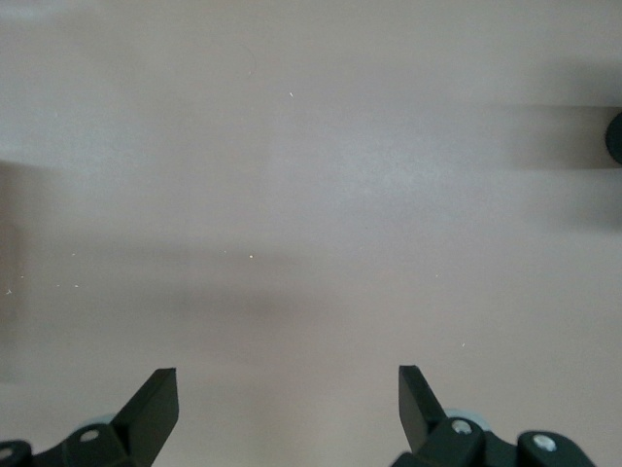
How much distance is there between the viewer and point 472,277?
625mm

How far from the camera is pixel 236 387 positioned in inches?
25.90

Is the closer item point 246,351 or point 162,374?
point 162,374

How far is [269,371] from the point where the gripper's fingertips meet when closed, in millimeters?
524

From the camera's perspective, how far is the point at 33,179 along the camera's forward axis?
63.8cm

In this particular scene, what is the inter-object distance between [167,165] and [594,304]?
74.8 centimetres

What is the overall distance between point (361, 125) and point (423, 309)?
323mm

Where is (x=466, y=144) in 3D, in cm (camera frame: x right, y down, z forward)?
(24.7, -14.6, 60.5)

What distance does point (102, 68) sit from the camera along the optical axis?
2.023ft

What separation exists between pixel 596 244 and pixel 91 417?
3.027ft

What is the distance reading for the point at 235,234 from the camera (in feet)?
2.078

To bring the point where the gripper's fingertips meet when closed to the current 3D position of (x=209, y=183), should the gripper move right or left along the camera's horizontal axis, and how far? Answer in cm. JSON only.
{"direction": "left", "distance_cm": 16.3}

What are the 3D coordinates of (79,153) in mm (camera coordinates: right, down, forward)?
(-396, -138, 631)

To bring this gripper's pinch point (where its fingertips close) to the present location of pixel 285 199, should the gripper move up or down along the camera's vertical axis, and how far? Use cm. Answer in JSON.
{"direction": "up", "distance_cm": 11.8}

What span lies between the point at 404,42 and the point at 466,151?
0.200 m

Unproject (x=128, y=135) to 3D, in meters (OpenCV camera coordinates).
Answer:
(-0.309, -0.166, 0.625)

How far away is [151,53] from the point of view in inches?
24.06

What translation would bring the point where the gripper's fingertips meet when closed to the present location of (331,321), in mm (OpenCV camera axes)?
(42, 87, 477)

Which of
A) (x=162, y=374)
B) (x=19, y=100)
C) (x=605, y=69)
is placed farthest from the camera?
(x=19, y=100)

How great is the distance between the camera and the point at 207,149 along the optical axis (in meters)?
0.622

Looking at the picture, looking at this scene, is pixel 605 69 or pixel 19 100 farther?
pixel 19 100

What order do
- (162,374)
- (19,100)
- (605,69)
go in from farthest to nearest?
(19,100), (605,69), (162,374)

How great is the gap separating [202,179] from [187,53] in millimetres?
206

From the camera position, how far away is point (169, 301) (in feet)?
2.127

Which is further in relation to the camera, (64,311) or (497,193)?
(64,311)

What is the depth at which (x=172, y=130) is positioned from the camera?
0.622m

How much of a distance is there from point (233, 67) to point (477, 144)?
1.359 feet
